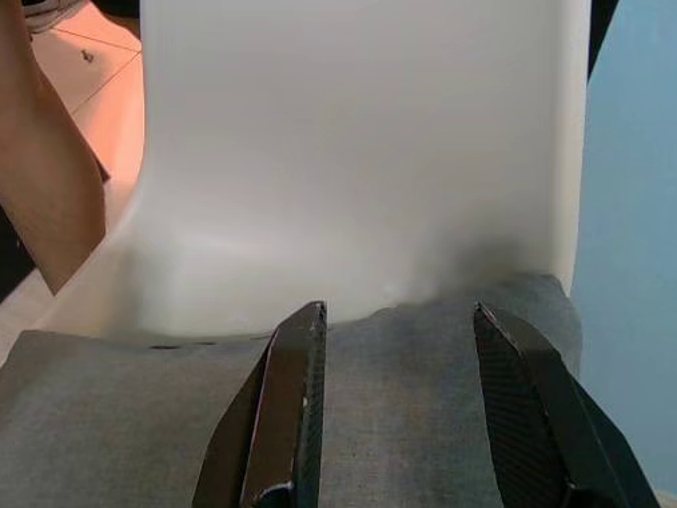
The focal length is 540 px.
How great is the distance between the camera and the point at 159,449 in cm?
26.8

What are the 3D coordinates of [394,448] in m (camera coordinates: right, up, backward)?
(0.024, -0.083, -0.232)

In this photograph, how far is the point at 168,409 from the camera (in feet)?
0.93

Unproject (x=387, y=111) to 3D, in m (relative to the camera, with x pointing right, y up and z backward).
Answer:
(0.032, 0.092, -0.351)

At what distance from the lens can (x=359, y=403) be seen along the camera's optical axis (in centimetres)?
25.1

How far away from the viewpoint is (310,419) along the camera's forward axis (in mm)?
79

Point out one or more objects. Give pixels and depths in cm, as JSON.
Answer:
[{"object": "backrest", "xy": [357, 119], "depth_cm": 36.5}]

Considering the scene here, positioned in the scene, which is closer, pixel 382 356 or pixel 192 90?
pixel 382 356

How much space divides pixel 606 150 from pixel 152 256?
14.38 inches

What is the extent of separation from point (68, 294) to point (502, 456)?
0.45 m

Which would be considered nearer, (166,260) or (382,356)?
(382,356)

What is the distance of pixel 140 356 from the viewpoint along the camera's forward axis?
323mm

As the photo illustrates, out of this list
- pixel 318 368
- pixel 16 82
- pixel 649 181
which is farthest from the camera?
pixel 16 82

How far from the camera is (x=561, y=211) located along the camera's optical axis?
12.62 inches

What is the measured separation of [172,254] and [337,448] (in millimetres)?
287

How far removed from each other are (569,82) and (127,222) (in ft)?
1.24

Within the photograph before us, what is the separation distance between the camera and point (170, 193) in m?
0.47

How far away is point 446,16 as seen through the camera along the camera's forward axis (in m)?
0.29
